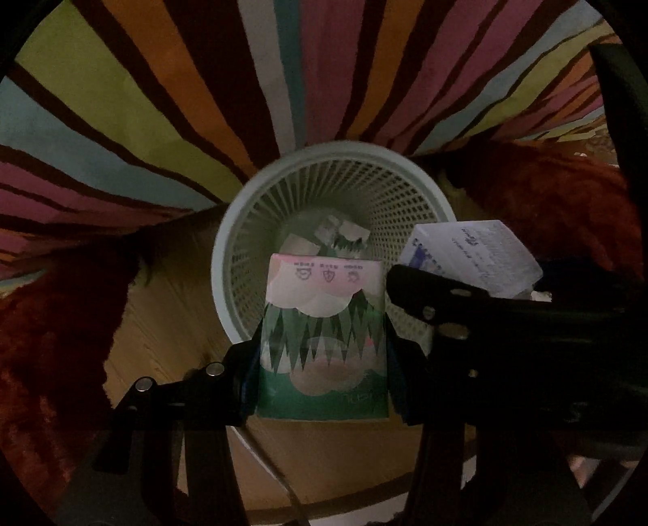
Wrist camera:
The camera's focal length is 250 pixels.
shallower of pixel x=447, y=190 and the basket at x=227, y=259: basket at x=227, y=259
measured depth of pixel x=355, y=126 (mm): 171
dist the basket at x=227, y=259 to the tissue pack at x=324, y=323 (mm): 141
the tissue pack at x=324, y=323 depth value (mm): 94
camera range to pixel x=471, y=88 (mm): 120
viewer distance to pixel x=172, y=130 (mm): 97
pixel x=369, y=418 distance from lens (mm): 81
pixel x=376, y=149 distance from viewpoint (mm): 205
